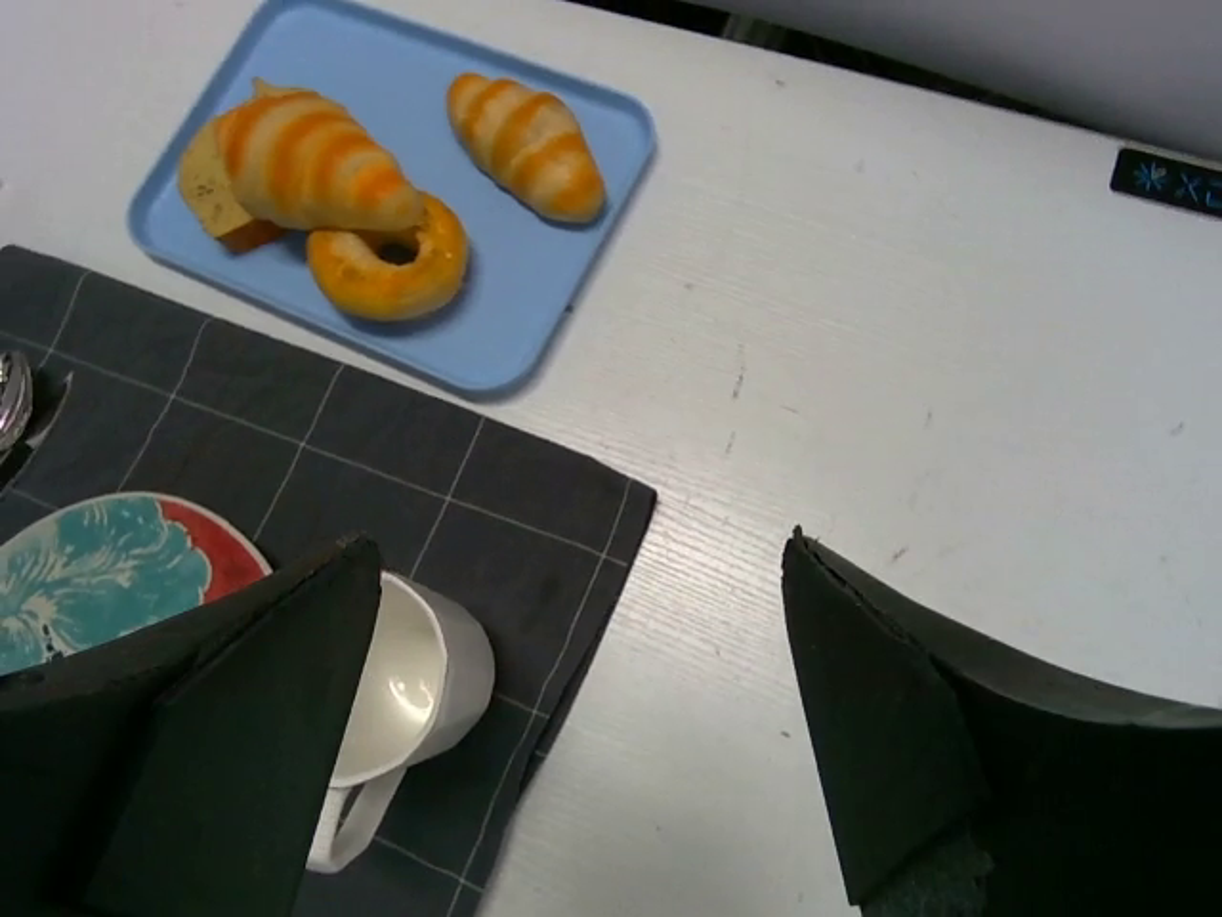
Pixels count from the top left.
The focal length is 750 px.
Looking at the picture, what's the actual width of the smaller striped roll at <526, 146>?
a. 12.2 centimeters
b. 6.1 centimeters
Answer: b.
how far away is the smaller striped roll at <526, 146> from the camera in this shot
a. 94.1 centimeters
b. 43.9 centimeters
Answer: b.
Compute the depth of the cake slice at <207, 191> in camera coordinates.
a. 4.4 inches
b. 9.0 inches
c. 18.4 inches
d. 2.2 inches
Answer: c.
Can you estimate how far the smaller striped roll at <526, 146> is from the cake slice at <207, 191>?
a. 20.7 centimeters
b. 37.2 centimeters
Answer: a.
